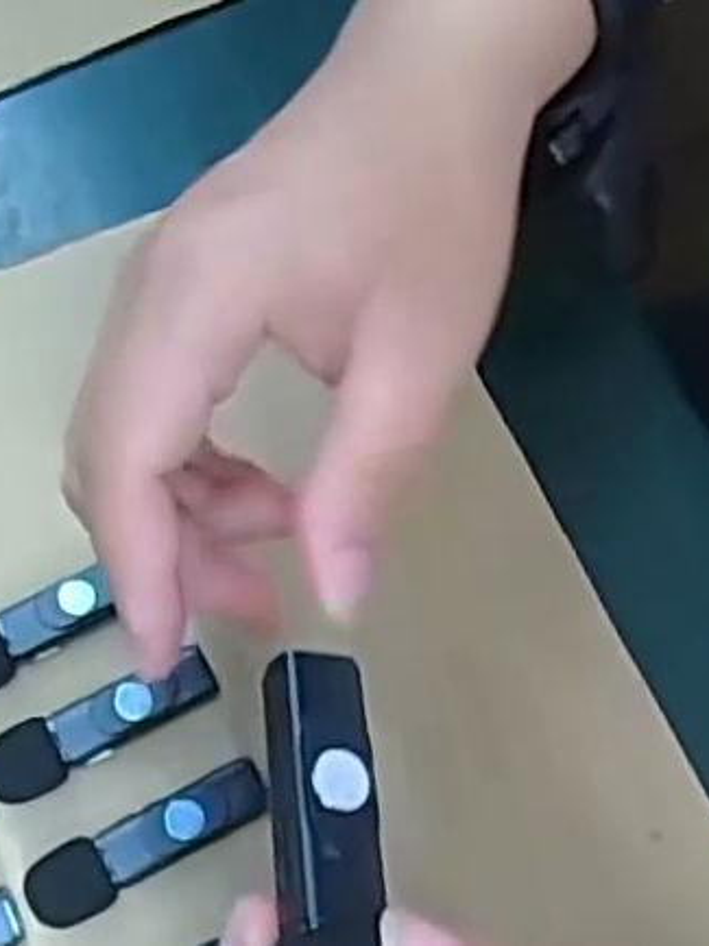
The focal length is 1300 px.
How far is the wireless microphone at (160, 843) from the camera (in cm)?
33.2
